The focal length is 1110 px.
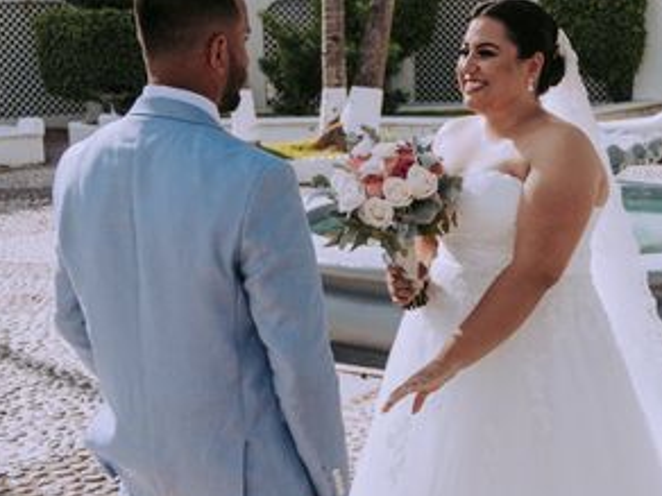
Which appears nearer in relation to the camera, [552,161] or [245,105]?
[552,161]

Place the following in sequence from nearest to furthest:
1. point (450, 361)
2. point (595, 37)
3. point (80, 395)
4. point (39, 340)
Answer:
point (450, 361) < point (80, 395) < point (39, 340) < point (595, 37)

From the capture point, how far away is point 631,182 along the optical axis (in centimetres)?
997

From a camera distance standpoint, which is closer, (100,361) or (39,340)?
(100,361)

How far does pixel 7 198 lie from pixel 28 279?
5.69 meters

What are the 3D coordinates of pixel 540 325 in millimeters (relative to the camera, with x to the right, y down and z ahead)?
(539, 197, 2805)

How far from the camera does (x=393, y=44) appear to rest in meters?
23.0

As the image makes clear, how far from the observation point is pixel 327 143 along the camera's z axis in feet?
54.6

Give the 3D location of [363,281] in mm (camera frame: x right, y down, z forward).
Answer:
(200, 205, 6657)

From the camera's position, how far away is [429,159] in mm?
2820

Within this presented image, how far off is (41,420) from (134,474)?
3903mm

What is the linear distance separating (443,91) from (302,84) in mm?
4491

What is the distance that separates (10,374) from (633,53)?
719 inches

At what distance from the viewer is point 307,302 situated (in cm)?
212

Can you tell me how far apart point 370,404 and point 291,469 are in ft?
11.8

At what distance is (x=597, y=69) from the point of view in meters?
22.9

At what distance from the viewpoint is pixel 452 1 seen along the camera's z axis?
25270 mm

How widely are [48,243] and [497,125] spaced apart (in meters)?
9.20

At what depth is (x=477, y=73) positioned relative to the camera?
2806mm

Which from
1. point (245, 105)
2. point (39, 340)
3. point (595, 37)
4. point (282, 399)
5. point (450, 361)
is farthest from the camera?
point (595, 37)

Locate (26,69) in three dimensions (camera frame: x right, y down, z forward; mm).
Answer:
(-6697, -3922, 25811)

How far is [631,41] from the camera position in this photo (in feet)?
73.7

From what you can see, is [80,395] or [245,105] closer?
[80,395]
